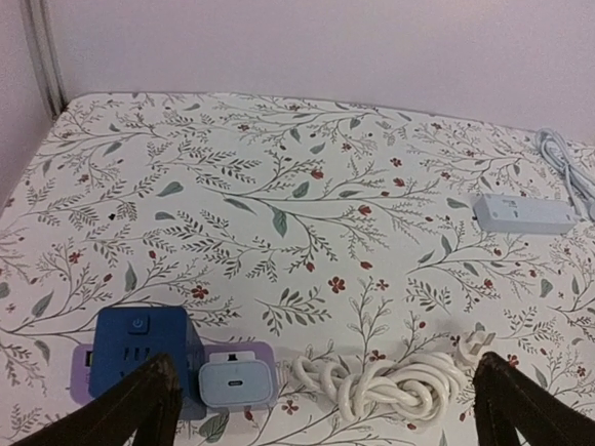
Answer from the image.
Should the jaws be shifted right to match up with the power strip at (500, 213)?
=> yes
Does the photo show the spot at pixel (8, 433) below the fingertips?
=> yes
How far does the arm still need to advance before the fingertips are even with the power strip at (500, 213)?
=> 0.293 m
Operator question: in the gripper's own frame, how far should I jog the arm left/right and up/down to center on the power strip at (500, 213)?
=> 0.216 m to the right / 0.097 m down
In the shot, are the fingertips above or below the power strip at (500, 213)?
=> below
